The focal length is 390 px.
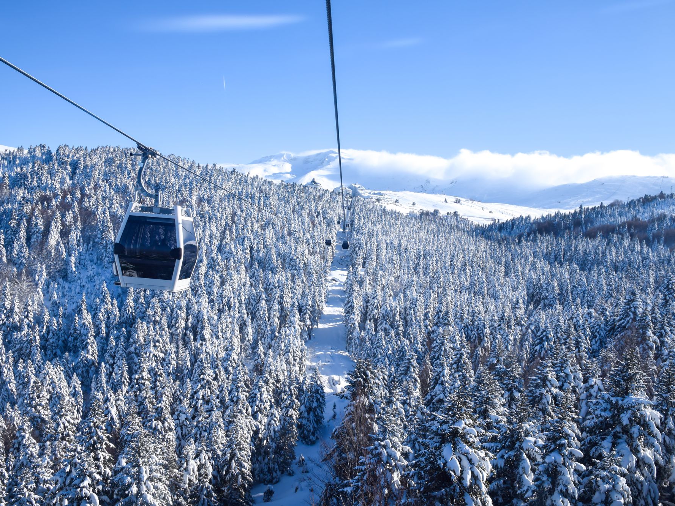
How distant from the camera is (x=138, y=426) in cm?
2412

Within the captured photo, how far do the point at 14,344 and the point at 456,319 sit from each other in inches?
2958

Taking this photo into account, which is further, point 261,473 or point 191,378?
point 191,378

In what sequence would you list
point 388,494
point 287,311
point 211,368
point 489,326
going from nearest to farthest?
point 388,494 < point 211,368 < point 489,326 < point 287,311

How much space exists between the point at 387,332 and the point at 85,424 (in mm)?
43430

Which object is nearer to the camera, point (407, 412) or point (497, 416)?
point (497, 416)

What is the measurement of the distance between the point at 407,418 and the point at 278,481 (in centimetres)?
1638

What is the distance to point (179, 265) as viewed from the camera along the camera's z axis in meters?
11.4

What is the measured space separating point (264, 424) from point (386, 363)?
17460 millimetres

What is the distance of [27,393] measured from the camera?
40.5 meters

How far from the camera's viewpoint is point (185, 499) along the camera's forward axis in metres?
24.9

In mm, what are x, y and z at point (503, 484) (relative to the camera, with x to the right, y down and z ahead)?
(6833, 9565, 16071)

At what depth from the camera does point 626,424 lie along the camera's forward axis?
16089mm

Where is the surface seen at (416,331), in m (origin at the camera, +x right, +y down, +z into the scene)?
(11.26, 11.31, 55.39)

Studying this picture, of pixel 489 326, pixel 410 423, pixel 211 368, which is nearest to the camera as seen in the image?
pixel 410 423

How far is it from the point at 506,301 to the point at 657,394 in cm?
5941

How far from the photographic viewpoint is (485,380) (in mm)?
23676

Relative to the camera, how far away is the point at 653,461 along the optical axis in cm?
1527

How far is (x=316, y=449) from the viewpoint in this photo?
42.8 metres

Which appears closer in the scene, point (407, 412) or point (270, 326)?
point (407, 412)

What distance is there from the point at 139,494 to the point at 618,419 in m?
22.9

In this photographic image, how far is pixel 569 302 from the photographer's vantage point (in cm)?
7179

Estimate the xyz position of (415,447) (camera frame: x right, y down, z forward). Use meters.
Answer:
(4.07, 10.23, 20.38)
